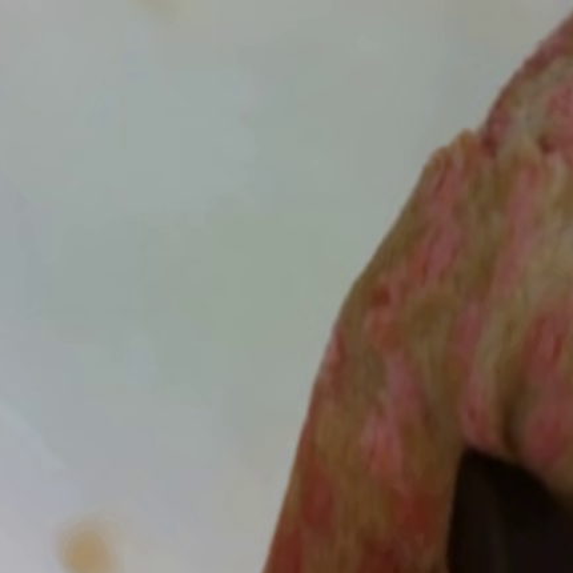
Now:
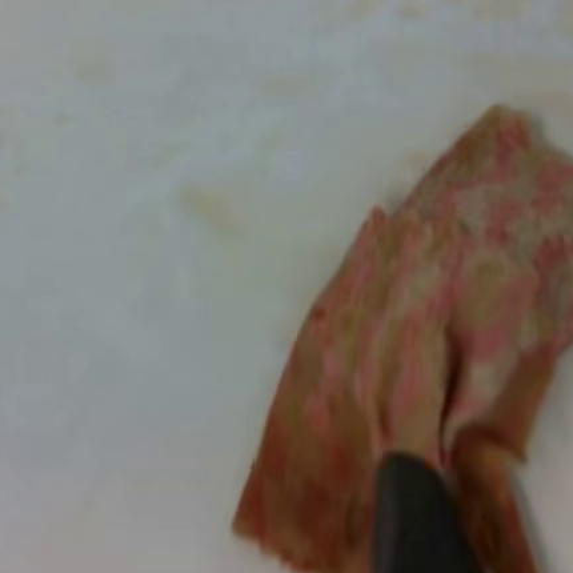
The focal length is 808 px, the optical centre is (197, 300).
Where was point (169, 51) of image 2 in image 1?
out of view
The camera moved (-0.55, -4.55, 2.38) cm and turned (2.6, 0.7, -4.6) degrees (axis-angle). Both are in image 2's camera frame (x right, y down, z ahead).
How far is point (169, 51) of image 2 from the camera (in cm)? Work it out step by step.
Match in image 1: out of view, so can't triangulate
Depth by eye: about 21.4 cm
